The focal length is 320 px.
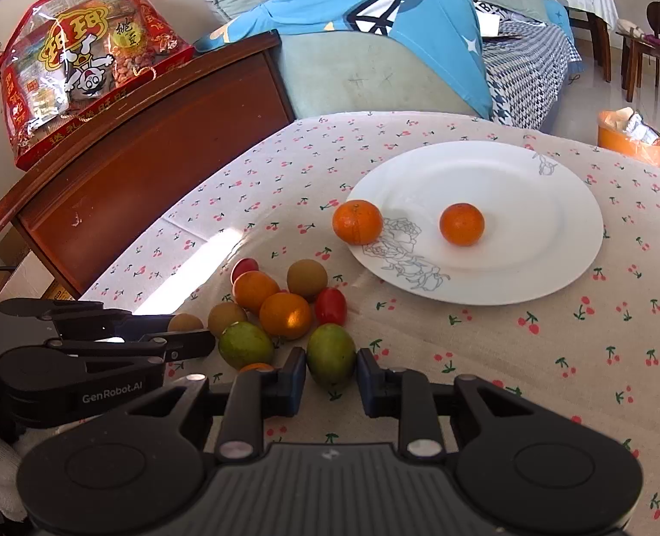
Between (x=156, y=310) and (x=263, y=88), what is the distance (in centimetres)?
39.0

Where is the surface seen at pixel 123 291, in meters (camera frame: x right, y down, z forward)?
(-0.224, 0.024, 0.295)

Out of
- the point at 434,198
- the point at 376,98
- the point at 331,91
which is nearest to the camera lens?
the point at 434,198

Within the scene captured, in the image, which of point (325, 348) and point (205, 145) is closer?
point (325, 348)

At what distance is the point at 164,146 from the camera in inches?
14.67

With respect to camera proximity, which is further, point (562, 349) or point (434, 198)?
point (434, 198)

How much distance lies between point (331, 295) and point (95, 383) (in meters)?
0.139

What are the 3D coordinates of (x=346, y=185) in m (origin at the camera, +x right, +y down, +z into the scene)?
(0.016, -0.083, 0.312)

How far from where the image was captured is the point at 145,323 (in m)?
0.196

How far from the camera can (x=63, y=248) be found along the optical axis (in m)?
0.308

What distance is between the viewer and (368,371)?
0.360 feet

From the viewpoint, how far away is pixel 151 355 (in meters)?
0.149

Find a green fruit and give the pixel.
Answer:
(331, 355)

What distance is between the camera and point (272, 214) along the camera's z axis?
0.992 feet

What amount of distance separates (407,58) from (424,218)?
9.58 inches

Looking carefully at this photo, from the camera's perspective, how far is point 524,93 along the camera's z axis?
1.647 ft

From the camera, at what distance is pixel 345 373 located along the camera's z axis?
13.9cm

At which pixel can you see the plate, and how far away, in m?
[549, 180], 0.218 m

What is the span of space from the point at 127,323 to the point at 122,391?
0.287 feet
